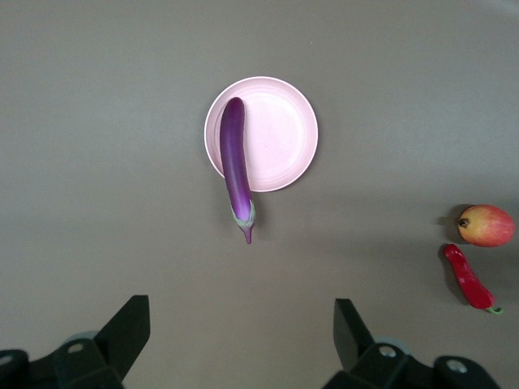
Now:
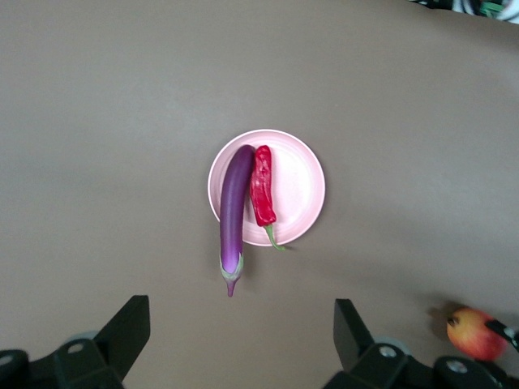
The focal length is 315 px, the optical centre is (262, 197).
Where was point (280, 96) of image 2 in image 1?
[256, 44]
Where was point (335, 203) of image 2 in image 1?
[329, 138]
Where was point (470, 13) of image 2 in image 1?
out of view
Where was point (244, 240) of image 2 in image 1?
[251, 188]
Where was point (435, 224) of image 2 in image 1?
[426, 138]
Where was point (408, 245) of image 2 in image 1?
[405, 162]
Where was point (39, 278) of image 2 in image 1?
[56, 274]
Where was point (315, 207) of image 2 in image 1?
[311, 145]
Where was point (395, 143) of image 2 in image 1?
[374, 68]
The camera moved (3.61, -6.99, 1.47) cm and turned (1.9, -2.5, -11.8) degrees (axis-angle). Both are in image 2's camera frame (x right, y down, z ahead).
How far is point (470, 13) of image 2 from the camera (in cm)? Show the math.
In image 1: out of view, so can't triangulate
Depth by eye ~ 50.0 cm
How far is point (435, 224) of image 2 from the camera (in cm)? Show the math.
In image 1: (426, 138)
Lens distortion: small
Corrected for the turn = (426, 138) rotated by (-1.9, 2.5, 11.8) degrees = (451, 184)
Shift in y = 184 - 224 = -40 px
Pixels from centre = 184 - 197 = -13 px
Depth = (focal length * move down - pixels from centre * move ahead) / shift = (315 * (-6.99) - (-13) * 1.47) / (-40) = (-2201.85 - (-19.11)) / (-40) = -2182.74 / (-40) = 54.6 cm
